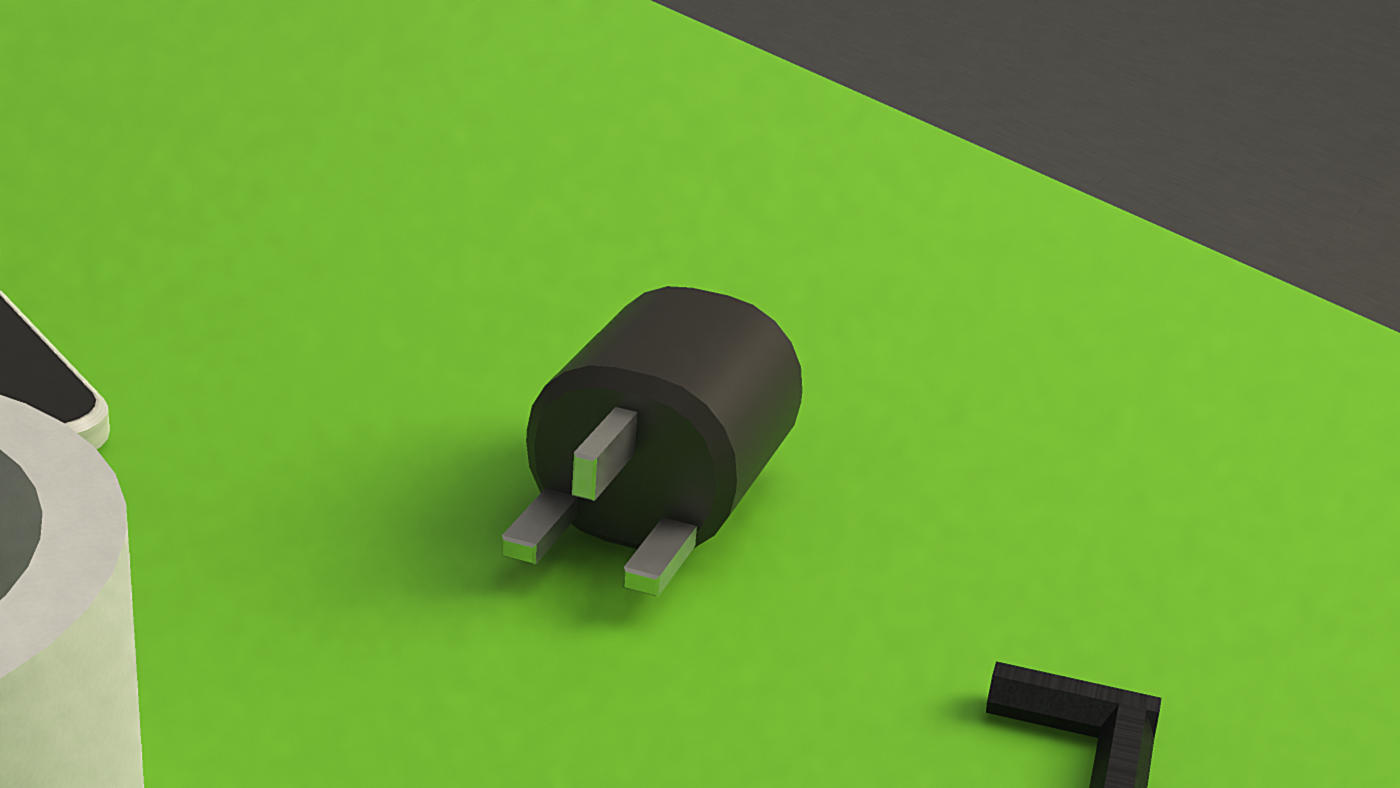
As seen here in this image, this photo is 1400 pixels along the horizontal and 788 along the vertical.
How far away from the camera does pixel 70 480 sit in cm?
26.6

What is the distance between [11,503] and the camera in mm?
275

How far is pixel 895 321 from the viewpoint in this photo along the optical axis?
44.9cm

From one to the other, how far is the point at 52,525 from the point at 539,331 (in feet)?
0.60

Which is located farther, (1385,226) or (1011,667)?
(1385,226)

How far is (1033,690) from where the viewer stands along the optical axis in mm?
313

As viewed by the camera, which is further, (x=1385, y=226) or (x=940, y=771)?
(x=1385, y=226)

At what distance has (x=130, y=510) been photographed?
1.157 feet

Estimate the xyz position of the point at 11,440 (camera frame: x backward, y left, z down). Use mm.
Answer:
(-275, 94, 6)

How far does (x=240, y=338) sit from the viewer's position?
41.6cm

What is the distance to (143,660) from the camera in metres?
0.31

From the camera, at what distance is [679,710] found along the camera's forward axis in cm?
31.2

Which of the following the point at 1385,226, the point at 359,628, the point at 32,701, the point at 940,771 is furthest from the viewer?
the point at 1385,226

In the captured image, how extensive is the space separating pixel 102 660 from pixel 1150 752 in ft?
0.51

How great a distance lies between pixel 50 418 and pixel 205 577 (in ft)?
0.20

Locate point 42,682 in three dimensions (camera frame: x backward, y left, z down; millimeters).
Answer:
(-234, 77, 34)

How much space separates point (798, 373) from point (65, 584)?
6.29 inches

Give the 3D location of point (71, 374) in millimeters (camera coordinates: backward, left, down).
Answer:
(-379, 119, -4)

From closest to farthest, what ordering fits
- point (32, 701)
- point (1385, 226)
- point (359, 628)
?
point (32, 701) < point (359, 628) < point (1385, 226)

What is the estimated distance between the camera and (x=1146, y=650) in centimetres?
33.7

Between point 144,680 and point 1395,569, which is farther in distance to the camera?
point 1395,569

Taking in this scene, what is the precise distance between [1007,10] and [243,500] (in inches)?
139.04

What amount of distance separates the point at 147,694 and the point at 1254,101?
3.26m
